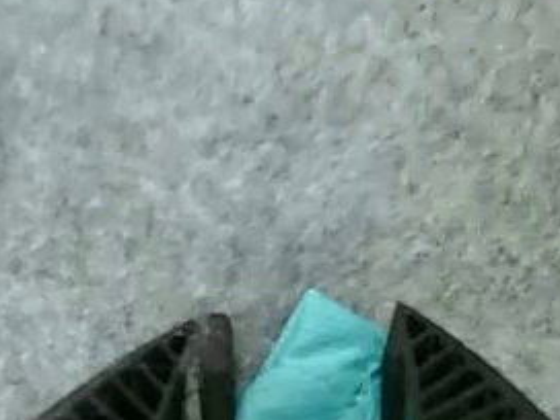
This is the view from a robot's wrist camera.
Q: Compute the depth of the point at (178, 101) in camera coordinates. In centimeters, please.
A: 10.8 centimeters
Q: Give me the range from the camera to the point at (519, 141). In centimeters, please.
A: 11.8 centimeters
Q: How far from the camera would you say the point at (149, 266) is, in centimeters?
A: 10.9 centimeters
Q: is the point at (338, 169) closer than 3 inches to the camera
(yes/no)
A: No
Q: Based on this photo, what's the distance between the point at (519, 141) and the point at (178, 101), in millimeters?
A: 43 millimeters
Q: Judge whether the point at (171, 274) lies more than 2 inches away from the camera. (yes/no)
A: Yes
